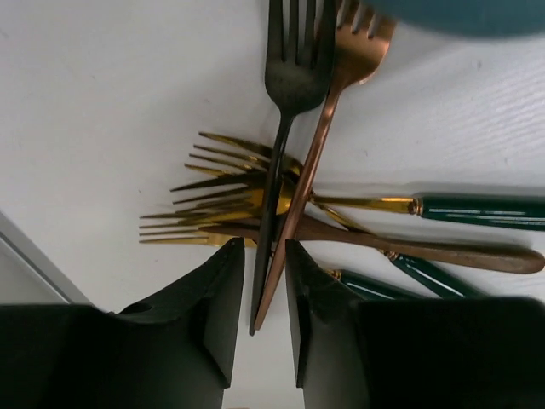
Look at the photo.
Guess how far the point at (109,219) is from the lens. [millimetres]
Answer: 203
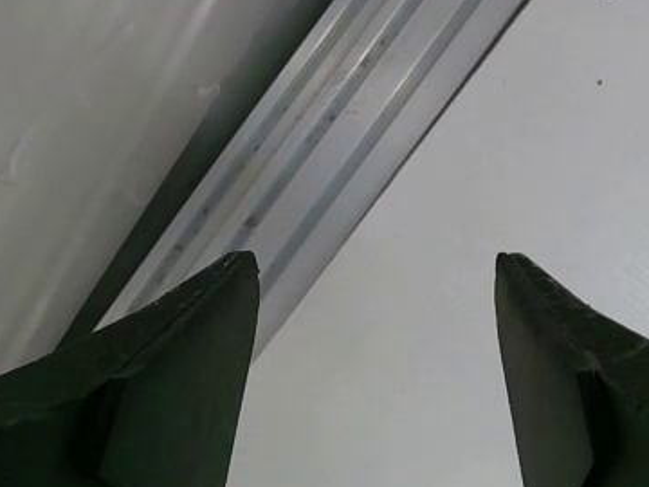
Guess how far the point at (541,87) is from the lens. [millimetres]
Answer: 389
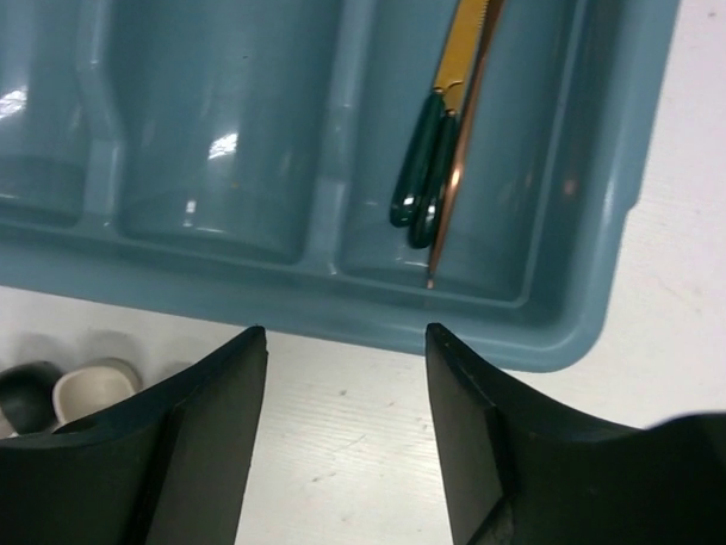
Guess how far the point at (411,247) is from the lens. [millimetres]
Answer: 295
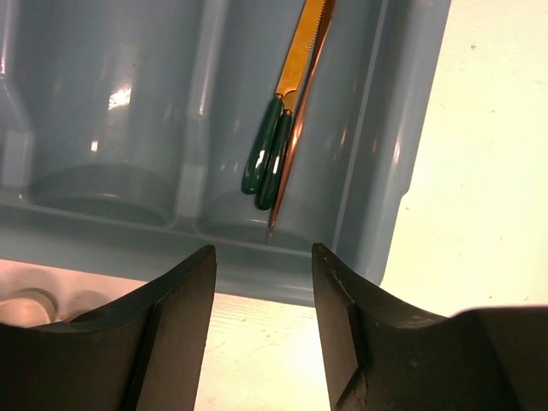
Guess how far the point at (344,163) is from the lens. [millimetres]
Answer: 255
